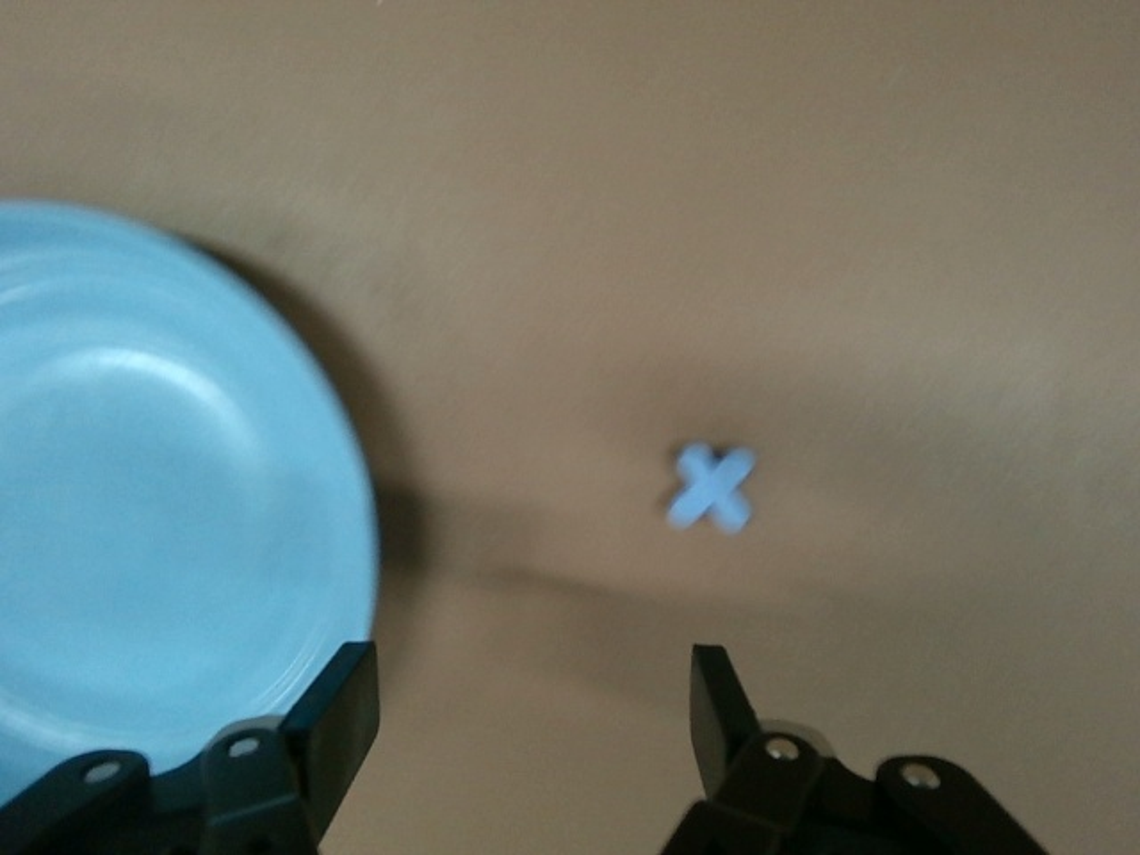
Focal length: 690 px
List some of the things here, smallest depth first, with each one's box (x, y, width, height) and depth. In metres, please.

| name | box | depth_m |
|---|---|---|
| blue x-shaped piece | [668, 444, 87, 89] | 0.213 |
| blue plate | [0, 201, 378, 602] | 0.222 |

